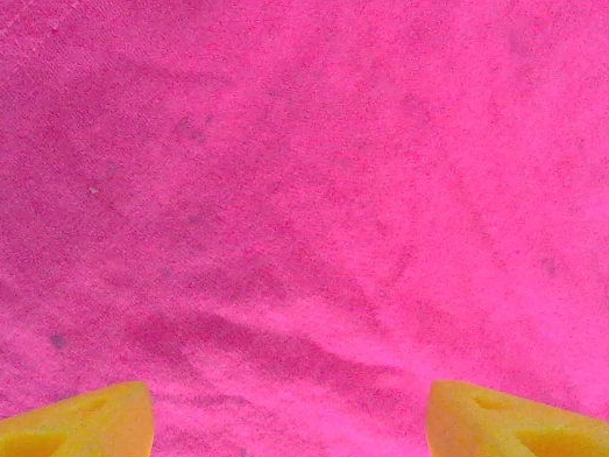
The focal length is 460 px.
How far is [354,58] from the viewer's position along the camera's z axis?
13.6 centimetres

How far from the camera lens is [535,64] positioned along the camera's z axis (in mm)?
160

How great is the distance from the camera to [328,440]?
0.539 ft

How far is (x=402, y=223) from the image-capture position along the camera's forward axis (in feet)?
0.508

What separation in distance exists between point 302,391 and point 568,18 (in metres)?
0.158

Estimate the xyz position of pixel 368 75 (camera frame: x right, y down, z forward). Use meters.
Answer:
(0.019, -0.046, 0.138)

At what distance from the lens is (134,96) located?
0.116 metres

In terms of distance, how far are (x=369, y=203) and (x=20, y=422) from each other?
0.360ft

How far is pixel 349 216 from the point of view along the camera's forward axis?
14.7cm

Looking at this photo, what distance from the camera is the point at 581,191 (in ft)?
0.598

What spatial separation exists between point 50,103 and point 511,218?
0.509 feet

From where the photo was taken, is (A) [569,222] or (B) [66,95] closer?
(B) [66,95]

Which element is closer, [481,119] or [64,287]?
[64,287]

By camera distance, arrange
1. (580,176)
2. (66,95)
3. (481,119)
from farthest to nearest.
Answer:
(580,176)
(481,119)
(66,95)

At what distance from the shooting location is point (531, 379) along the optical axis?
0.645 ft

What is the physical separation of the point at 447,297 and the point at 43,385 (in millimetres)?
135

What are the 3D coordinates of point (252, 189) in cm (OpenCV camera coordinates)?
(-1.5, -1.1, 13.3)

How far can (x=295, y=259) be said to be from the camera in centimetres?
14.3

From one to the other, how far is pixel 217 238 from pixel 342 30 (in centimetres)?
7.0

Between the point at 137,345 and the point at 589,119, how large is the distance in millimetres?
178

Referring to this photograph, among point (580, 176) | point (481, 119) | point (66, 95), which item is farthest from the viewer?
point (580, 176)

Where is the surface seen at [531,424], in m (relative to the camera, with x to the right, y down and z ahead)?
(0.035, 0.031, 0.072)

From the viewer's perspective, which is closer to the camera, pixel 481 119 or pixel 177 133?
pixel 177 133
